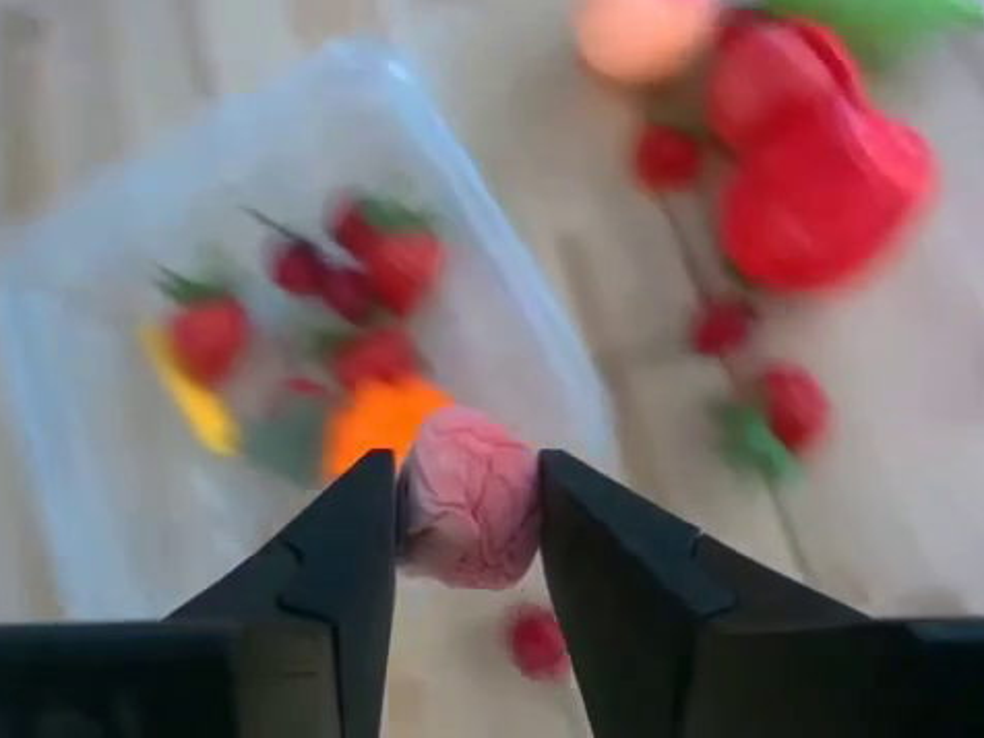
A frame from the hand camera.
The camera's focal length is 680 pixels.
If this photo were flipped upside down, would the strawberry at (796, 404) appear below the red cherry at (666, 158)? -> no
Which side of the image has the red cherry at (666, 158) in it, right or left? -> right
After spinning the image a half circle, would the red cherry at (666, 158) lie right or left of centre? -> left
